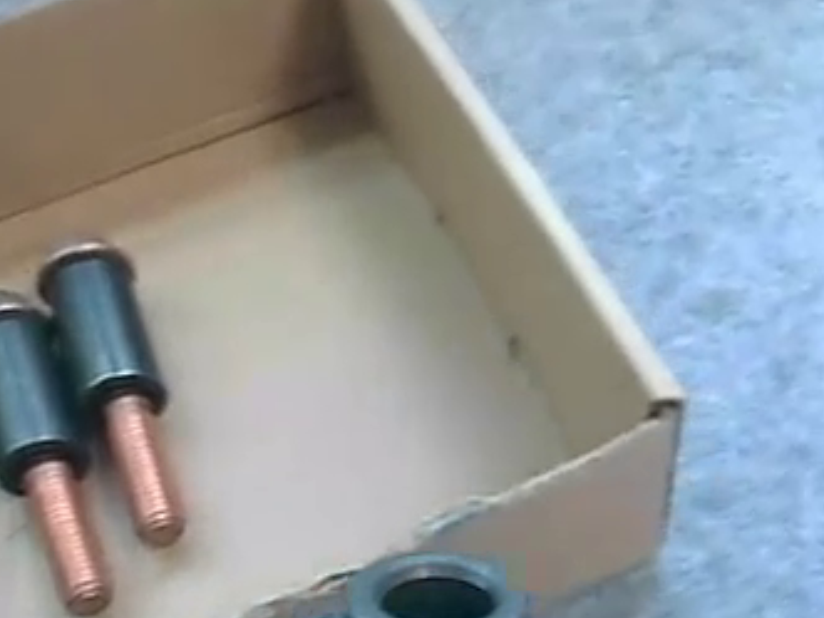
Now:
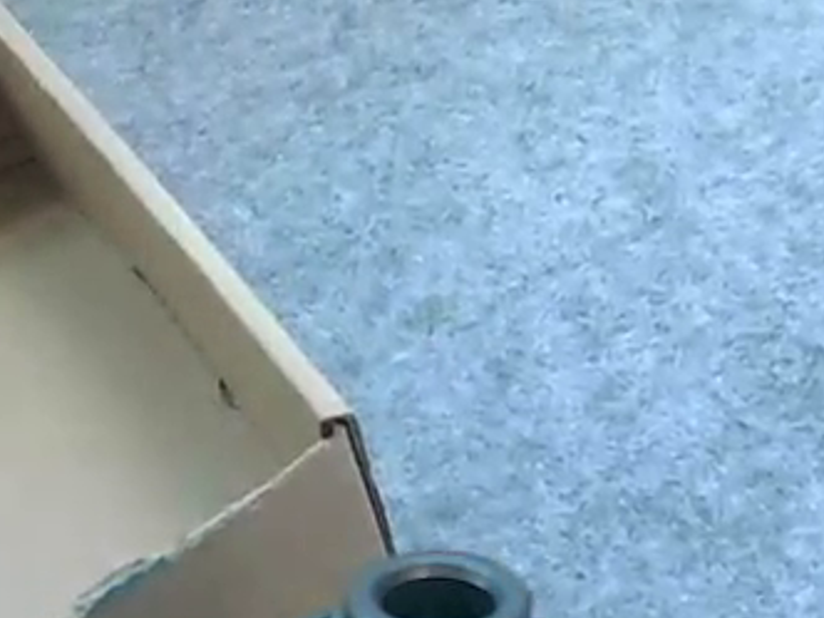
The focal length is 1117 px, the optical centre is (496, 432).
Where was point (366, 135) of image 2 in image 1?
[672, 117]
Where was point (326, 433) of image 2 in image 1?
[653, 412]
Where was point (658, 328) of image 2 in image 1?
out of view
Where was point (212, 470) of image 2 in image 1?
[492, 418]
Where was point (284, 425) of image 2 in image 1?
[588, 392]
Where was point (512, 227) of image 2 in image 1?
[808, 231]
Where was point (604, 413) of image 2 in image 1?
out of view
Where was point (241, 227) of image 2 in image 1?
hidden
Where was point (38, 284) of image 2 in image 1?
[347, 213]
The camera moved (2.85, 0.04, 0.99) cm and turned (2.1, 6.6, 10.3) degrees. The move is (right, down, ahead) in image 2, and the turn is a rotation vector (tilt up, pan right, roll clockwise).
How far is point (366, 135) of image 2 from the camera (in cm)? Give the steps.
Match in image 1: (672, 117)
Lens distortion: small
With the camera's turn undone = (672, 117) rotated by (-2.1, -6.6, -10.3) degrees = (487, 149)
Parallax in x = 487 - 366 = 121 px
Pixels from centre = 487 - 496 = -9 px
Depth = (focal length * move right - pixels from centre * move ahead) / parallax = (1117 * 2.85 - (-9) * 0.99) / 121 = (3183.45 - (-8.91)) / 121 = 3192.36 / 121 = 26.4 cm
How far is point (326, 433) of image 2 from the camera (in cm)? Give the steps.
Match in image 1: (653, 412)
Lens distortion: small
With the camera's turn undone = (653, 412) rotated by (-2.1, -6.6, -10.3) degrees = (522, 437)
Parallax in x = 522 - 326 = 196 px
Pixels from centre = 522 - 496 = 26 px
Depth = (focal length * move right - pixels from centre * move ahead) / parallax = (1117 * 2.85 - 26 * 0.99) / 196 = (3183.45 - 25.74) / 196 = 3157.71 / 196 = 16.1 cm
